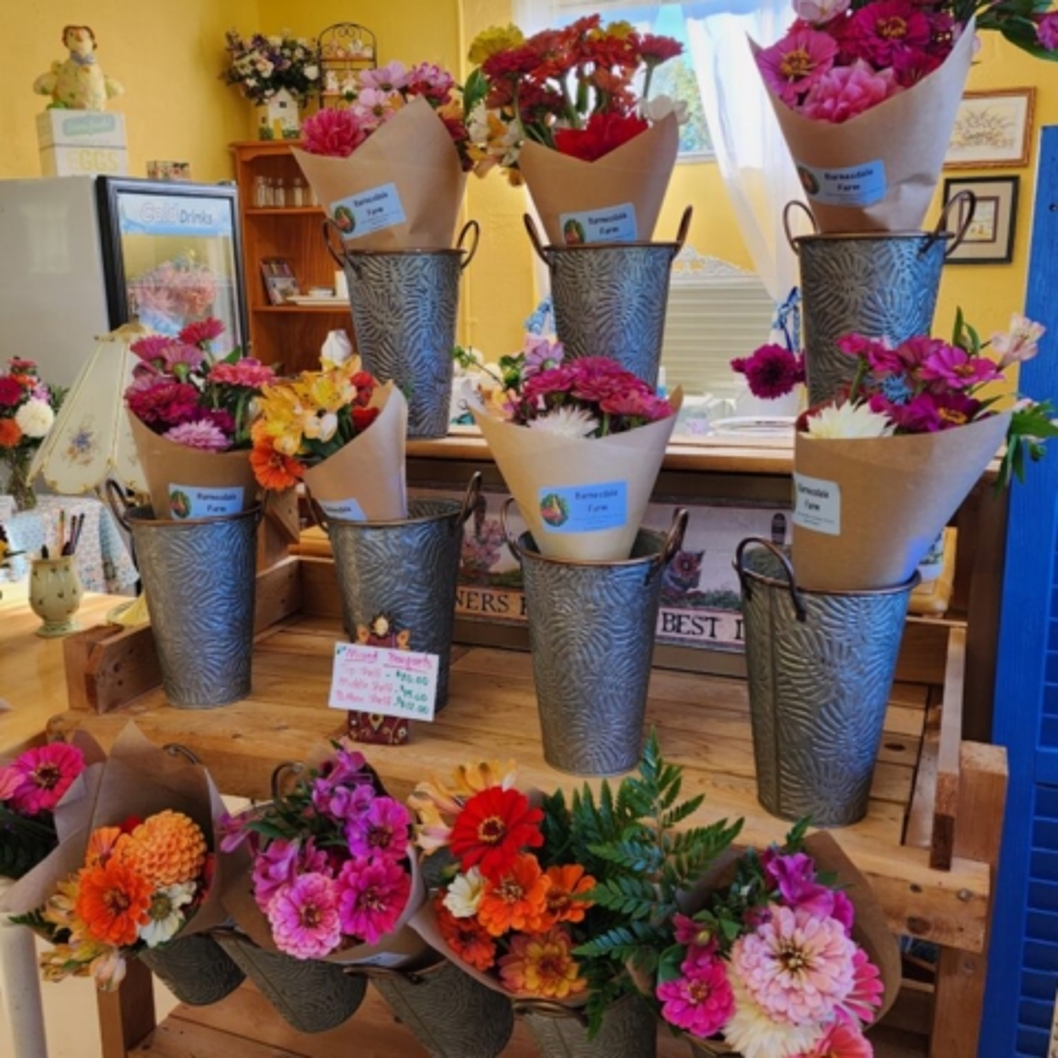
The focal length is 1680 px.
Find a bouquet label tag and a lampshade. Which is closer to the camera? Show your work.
Bouquet label tag: at (384, 682), depth ~ 192.9 cm
Lampshade: at (95, 424), depth ~ 267.6 cm
Depths: 192.9 < 267.6
Closer: bouquet label tag
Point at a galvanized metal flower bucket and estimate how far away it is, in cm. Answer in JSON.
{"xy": [816, 686], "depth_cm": 171.1}
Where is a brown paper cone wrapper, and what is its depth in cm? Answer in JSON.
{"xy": [884, 142], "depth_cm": 177.2}
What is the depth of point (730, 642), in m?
2.118
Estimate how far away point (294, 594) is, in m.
2.417
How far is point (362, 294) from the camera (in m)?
2.144
